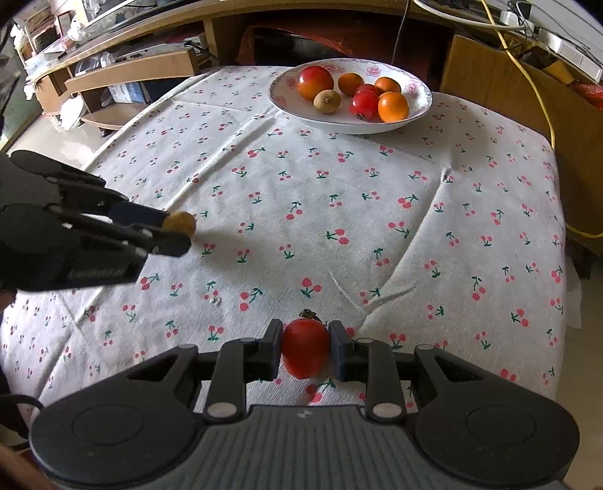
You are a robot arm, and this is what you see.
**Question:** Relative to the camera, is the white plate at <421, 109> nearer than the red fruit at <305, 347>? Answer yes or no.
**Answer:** no

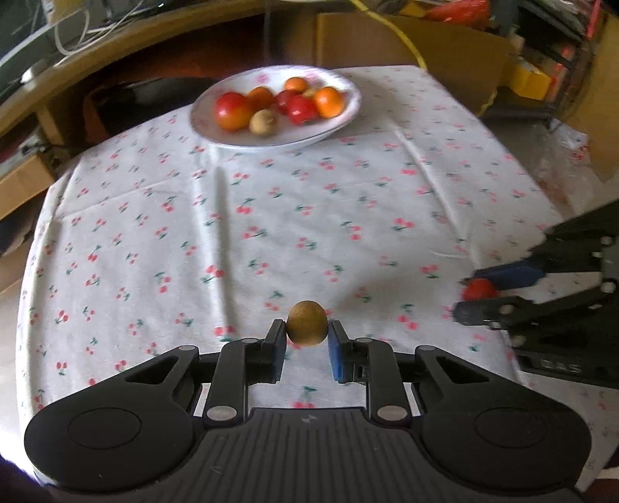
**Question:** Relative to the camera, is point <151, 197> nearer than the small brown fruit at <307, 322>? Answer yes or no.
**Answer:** no

